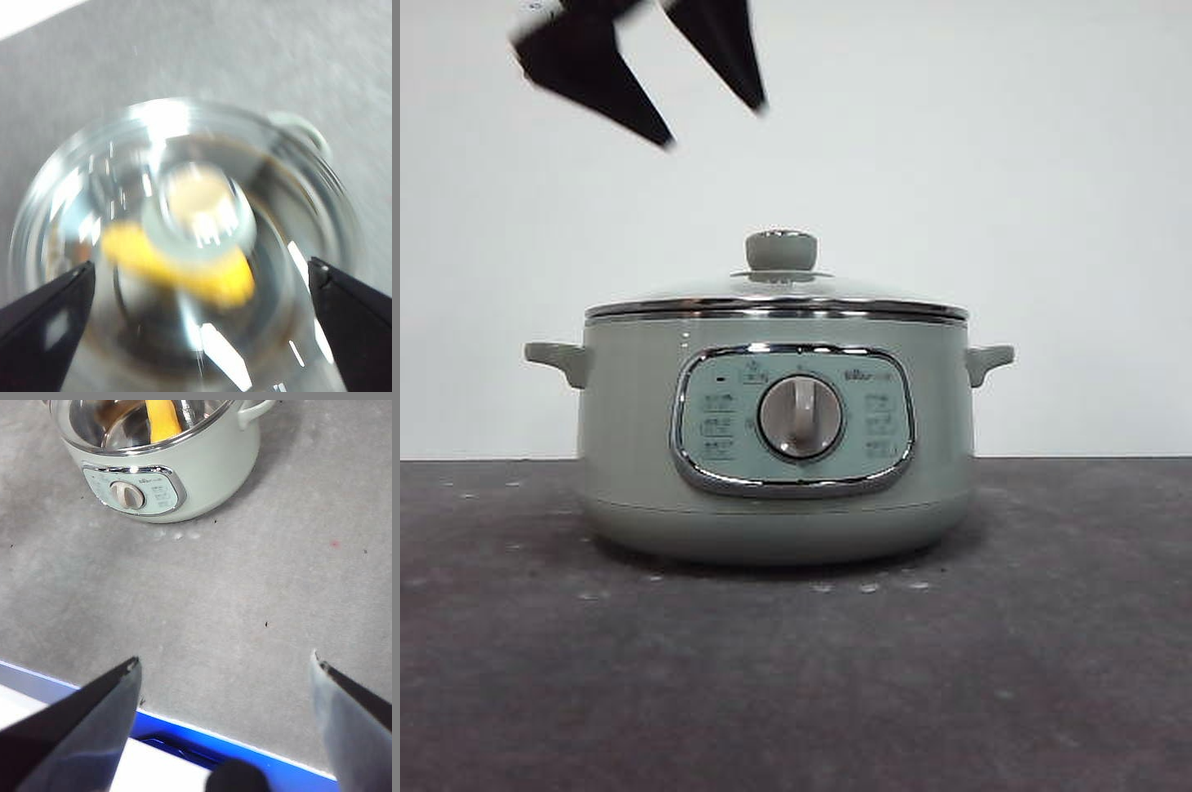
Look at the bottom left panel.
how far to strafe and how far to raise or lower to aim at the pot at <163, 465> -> Left 7.2 cm / up 5.8 cm
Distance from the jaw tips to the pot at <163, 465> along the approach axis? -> 31.0 cm
